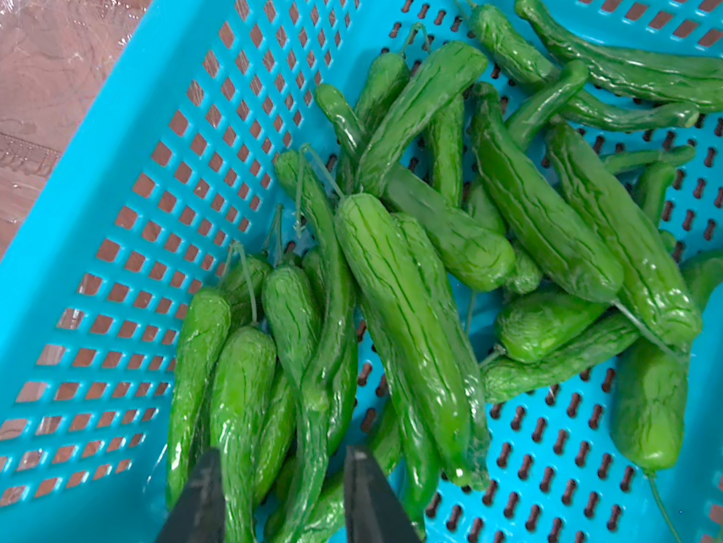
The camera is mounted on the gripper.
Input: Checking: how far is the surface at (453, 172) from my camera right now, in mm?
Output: 195 millimetres
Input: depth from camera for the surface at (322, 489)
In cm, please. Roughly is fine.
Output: 17 centimetres
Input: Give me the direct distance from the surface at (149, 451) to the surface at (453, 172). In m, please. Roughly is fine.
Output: 0.17 metres
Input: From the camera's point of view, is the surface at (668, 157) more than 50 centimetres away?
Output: no
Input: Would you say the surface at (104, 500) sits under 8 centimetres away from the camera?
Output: no
